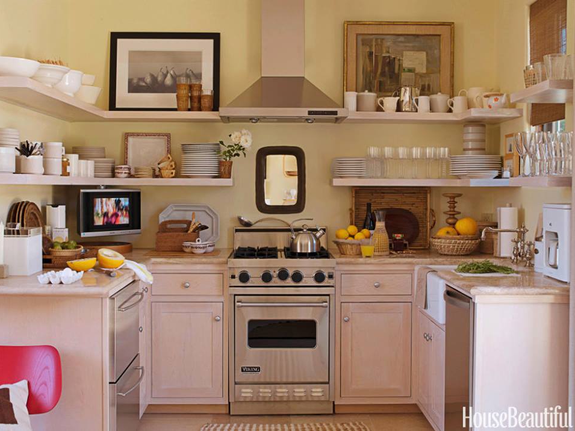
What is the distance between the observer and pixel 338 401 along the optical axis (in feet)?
13.0

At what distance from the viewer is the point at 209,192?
14.8 feet

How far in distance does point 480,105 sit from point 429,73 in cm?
47

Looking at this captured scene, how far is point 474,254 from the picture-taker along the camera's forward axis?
4.17m

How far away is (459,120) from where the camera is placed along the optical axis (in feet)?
14.0

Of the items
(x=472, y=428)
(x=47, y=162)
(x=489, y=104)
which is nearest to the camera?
(x=472, y=428)

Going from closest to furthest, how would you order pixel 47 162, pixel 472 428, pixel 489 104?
pixel 472 428, pixel 47 162, pixel 489 104

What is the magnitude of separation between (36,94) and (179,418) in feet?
6.97

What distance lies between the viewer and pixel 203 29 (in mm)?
4445

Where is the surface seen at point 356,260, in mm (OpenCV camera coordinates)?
(436, 282, 3924)

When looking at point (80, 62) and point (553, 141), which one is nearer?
point (553, 141)

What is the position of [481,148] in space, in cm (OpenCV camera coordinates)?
(133, -46, 429)

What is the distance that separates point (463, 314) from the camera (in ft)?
9.82

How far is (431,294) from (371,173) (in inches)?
43.6

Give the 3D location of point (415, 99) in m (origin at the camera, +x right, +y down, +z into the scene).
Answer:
(0.88, -0.81, 4.32)

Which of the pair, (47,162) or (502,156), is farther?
(502,156)

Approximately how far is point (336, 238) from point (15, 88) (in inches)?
91.6

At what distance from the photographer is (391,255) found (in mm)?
4114

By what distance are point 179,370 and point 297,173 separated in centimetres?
160

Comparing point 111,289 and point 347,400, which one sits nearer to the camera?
point 111,289

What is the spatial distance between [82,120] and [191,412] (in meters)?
2.14

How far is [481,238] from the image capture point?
3491 mm

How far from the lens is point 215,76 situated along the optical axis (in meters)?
4.41
